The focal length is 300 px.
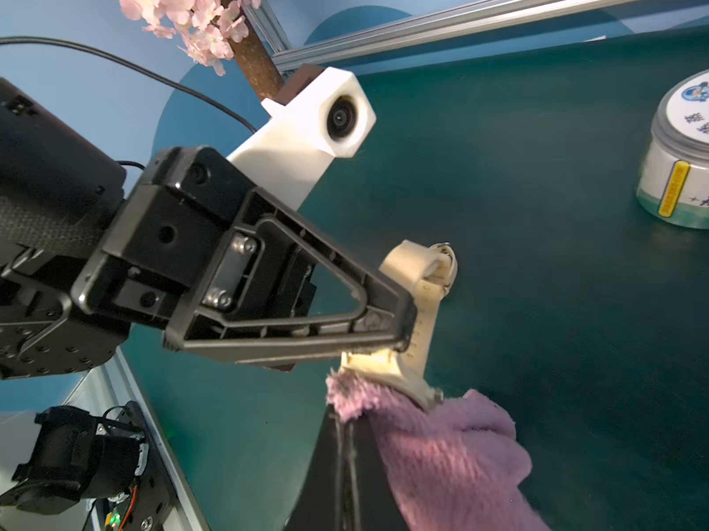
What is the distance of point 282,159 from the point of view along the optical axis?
0.14 m

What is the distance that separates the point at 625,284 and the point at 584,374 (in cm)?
8.6

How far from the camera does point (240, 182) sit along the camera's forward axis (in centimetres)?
12.5

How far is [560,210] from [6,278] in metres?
0.45

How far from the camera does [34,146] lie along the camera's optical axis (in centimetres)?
11.7

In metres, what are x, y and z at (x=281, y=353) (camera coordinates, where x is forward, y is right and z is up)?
(0.110, -0.027, -0.030)

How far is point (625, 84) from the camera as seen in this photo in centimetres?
36.9

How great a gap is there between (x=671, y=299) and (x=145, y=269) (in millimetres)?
371

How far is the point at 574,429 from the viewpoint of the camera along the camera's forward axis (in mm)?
247

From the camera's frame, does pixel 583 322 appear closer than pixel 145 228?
No

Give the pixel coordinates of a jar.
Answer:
(705, 151)

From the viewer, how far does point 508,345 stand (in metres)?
0.29

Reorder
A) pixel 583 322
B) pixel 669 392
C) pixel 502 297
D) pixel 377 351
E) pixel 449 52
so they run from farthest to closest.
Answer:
pixel 449 52
pixel 502 297
pixel 583 322
pixel 669 392
pixel 377 351

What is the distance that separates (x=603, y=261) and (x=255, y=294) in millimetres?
323

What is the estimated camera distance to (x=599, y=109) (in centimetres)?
36.9

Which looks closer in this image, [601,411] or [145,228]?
[145,228]

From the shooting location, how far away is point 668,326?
252 millimetres

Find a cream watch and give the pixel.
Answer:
(418,294)

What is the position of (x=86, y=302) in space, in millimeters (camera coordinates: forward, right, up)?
(102, -96, -12)
